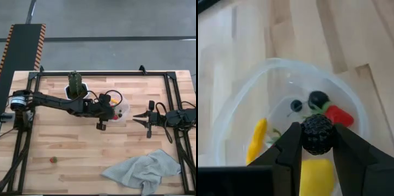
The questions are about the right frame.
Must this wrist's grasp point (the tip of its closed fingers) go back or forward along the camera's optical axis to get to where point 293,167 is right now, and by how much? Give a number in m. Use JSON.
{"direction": "back", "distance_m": 0.045}

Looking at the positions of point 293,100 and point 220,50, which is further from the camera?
point 220,50

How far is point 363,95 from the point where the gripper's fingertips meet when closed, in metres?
0.118

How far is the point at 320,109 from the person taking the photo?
0.643ft

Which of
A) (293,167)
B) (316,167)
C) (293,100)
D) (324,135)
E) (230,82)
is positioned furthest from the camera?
(230,82)

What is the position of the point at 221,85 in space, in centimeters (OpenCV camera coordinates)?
(-13.5, -2.2, 32.0)

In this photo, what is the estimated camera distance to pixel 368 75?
0.209m

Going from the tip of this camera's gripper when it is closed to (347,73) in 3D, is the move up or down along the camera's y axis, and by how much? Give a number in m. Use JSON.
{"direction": "up", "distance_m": 0.051}

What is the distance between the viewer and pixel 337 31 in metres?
0.246

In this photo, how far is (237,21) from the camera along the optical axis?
1.172 feet

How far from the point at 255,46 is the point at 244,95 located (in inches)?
3.51

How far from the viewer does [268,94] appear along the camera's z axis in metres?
0.265

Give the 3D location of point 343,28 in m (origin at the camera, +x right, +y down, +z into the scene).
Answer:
(0.066, -0.095, 0.243)

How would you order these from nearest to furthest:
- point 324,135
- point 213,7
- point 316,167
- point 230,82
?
point 324,135, point 316,167, point 230,82, point 213,7

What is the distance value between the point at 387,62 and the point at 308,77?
99mm

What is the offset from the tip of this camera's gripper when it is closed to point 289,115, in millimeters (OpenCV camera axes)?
(-21, 3, 128)

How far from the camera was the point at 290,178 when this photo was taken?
0.065 m

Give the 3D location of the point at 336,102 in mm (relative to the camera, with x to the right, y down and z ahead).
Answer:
(49, 5, 216)

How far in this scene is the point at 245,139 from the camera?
0.847ft

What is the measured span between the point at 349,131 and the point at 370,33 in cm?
18.0

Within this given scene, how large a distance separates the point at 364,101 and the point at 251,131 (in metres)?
0.162

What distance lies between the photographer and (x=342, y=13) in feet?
0.826

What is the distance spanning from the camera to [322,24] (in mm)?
262

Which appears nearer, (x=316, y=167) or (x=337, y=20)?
(x=316, y=167)

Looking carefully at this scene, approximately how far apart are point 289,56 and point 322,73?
0.064 meters

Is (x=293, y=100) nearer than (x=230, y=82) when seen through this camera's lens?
Yes

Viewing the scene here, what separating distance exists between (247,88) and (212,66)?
113mm
